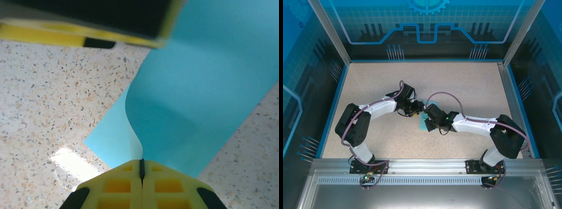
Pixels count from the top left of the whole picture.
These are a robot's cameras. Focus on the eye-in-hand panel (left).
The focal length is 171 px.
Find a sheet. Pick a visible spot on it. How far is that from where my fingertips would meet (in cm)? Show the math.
Where the fingertips would meet: pixel (142, 169), depth ≈ 9.3 cm
Sheet: pixel (205, 96), depth ≈ 14.7 cm
Ahead = object depth − fingertip depth = 14.7 − 9.3 = 5.4 cm
Right of the fingertips ≈ 5.5 cm
Down from the fingertips ≈ -4.3 cm
Total distance = √(ahead² + right² + down²) = √(5.4² + 5.5² + (-4.3)²) = 8.8 cm
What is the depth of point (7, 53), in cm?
17.9
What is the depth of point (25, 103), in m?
0.169
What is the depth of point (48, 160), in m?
0.160
